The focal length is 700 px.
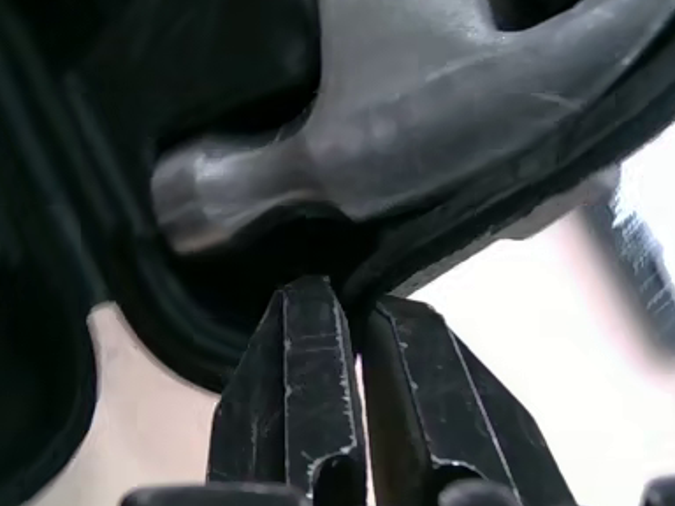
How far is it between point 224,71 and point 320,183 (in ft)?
0.092

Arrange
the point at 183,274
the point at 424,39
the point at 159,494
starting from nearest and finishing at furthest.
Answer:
the point at 159,494 → the point at 424,39 → the point at 183,274

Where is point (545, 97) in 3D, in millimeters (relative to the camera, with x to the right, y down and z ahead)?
(28, -21, 97)

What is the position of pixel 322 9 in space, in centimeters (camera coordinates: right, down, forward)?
(-0.2, -3.8, 11.1)

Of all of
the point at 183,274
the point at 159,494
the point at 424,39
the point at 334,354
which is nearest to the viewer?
the point at 159,494

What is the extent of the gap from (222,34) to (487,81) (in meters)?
0.046

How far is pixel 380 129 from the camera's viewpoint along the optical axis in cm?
10.2

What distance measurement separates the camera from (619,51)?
99 millimetres

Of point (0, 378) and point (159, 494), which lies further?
point (0, 378)

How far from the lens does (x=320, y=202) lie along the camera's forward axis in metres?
0.110

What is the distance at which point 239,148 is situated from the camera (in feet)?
0.389

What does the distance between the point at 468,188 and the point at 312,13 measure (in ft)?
0.121

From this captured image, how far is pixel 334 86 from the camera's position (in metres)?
0.108

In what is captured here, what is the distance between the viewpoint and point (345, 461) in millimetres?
65

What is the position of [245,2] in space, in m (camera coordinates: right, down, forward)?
(-0.015, -0.041, 0.116)

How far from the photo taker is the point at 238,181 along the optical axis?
0.379 feet

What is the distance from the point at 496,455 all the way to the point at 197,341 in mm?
70

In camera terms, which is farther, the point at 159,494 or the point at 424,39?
the point at 424,39

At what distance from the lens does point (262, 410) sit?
73 mm

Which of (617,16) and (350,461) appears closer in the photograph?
(350,461)

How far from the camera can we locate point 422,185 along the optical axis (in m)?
0.107

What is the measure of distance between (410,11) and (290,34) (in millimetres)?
20

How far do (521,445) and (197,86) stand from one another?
0.082 m
